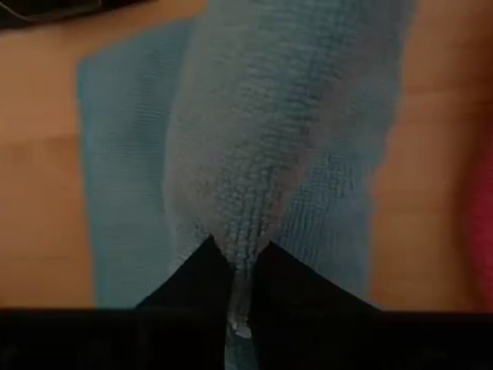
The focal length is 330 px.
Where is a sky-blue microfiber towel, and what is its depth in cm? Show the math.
Location: (184, 138)
Edge pixels: (84, 168), (373, 168)
Apparent span = 373 - 84 = 289 px
Actual span ≈ 12.8 cm
Distance = focal length · actual span / apparent span = 330 · 12.8 / 289 = 14.6 cm
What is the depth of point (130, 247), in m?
0.157
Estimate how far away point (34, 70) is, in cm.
16.7
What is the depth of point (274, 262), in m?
0.078
